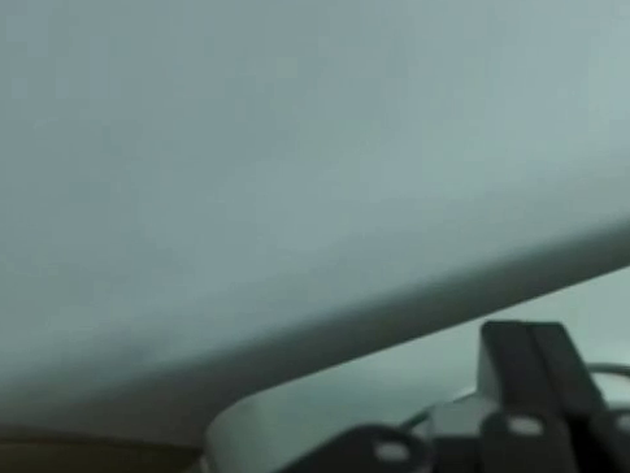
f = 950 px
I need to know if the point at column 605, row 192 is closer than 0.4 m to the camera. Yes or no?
yes
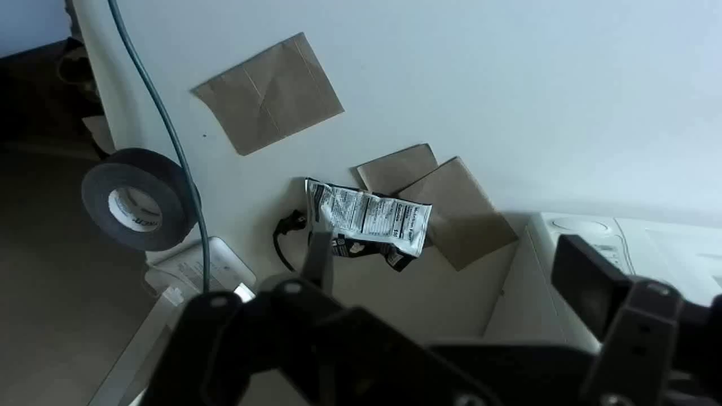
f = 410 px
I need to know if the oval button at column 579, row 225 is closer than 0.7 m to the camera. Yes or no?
yes
